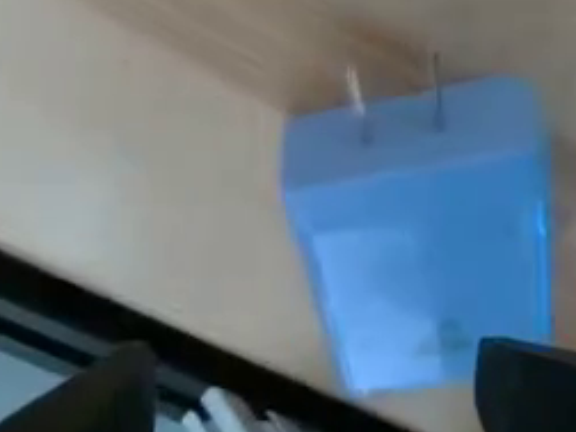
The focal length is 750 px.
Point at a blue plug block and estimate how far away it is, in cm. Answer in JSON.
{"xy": [424, 264], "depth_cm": 13.4}
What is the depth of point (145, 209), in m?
0.167
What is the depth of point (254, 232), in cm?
16.9
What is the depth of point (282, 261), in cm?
17.4
